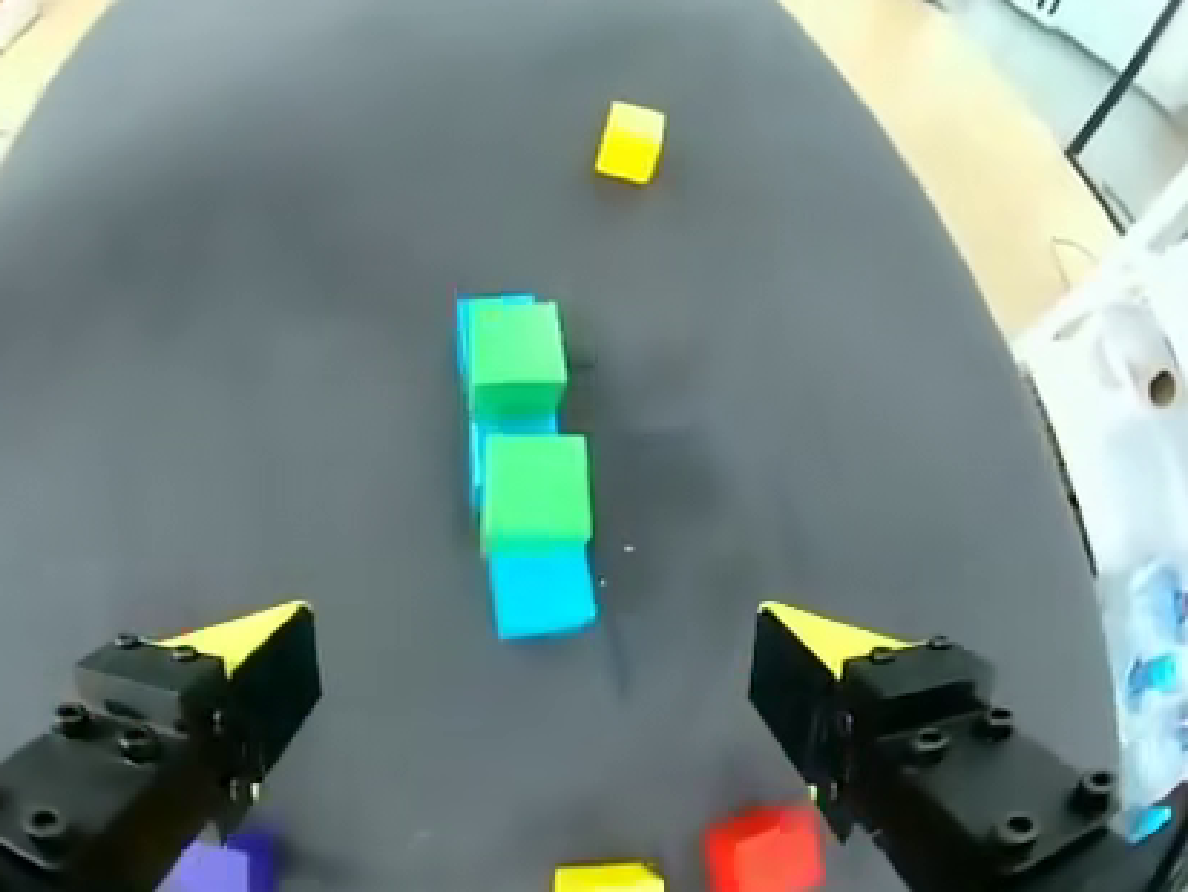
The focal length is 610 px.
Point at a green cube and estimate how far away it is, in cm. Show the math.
Location: (533, 507)
Edges: (536, 438), (536, 548)
Size in pixels = 548 - 438 = 110 px
Actual size ≈ 3.1 cm
Distance = focal length * actual size / size in pixels = 610 * 3.1 / 110 = 17.2 cm
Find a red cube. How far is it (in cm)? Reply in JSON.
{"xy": [763, 864], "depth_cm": 14.9}
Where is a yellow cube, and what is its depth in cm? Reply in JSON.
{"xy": [637, 130], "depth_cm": 29.8}
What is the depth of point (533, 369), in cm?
18.9
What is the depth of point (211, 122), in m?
0.308
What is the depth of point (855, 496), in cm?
25.2
